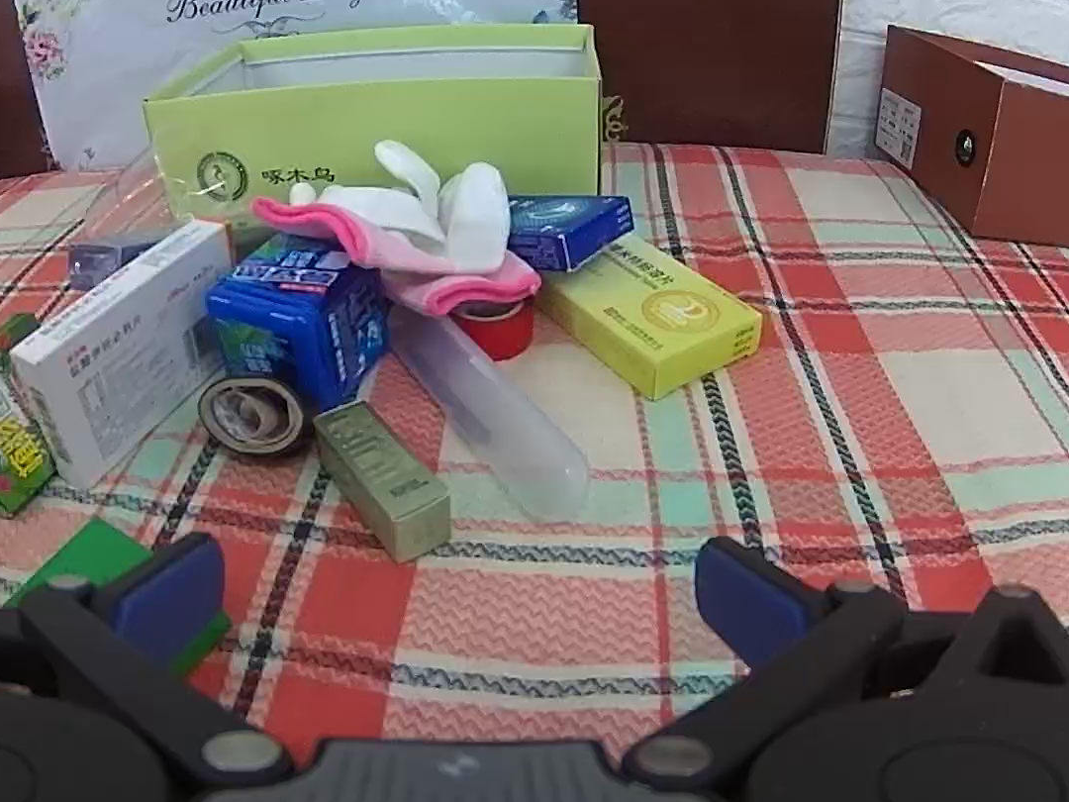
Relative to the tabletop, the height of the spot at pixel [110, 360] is 47 millimeters.
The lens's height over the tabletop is 193 millimeters.
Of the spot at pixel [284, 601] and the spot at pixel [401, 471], the spot at pixel [401, 471] is higher.
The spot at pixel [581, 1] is 109 millimeters above the tabletop.
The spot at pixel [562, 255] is 37 millimeters above the tabletop.
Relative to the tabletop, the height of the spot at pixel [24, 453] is 24 millimeters.
